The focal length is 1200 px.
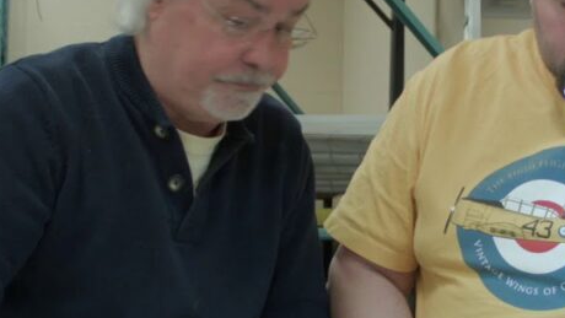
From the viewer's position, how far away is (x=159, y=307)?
3.87ft

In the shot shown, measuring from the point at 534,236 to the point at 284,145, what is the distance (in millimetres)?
291

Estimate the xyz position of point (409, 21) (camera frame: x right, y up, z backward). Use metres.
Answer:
(0.35, 0.38, -3.33)

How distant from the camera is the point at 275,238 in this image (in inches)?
50.3

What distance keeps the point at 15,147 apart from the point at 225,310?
264 millimetres

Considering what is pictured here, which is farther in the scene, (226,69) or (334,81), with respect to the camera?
(334,81)

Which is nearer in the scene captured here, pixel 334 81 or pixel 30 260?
pixel 30 260

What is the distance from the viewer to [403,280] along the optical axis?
55.6 inches

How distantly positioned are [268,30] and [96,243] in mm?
263

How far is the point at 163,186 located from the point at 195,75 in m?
0.12

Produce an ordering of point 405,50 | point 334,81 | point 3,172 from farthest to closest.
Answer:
point 334,81, point 405,50, point 3,172

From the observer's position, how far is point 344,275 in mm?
1401

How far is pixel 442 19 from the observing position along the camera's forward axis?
465 centimetres

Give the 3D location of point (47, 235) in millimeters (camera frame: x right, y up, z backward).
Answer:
(-220, -72, -1162)

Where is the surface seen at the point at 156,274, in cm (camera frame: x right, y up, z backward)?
(-12, -11, -118)

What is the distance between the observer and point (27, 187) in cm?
113

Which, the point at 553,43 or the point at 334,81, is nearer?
the point at 553,43

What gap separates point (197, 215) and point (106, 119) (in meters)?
0.13

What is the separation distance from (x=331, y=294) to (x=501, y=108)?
293 mm

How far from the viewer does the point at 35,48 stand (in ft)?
20.4

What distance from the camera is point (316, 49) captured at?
632 cm

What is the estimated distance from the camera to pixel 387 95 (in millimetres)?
5331

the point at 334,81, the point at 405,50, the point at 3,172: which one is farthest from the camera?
the point at 334,81
